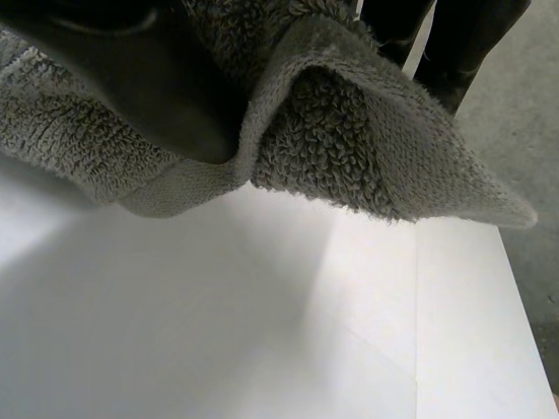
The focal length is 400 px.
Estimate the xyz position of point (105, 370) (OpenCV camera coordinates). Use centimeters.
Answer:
(-5.6, 5.2, 12.9)

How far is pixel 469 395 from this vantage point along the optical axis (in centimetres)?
23.6

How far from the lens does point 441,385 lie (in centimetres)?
22.5

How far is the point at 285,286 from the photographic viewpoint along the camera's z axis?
7.84 inches

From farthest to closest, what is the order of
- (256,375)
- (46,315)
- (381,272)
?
(381,272), (256,375), (46,315)

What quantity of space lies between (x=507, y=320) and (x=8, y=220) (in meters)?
0.350

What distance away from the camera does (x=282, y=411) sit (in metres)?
0.157

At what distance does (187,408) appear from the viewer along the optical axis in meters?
0.137

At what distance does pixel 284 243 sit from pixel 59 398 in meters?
0.128

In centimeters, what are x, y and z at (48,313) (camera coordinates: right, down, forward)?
(-7.5, 3.4, 12.9)

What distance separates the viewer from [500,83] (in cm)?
60.5

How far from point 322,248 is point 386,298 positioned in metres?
0.050

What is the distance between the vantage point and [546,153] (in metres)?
0.635

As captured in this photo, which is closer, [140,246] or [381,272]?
[140,246]

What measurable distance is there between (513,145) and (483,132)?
5.2 cm

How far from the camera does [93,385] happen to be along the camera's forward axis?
12.5cm

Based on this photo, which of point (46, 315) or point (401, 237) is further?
point (401, 237)

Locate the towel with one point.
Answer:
(361,147)
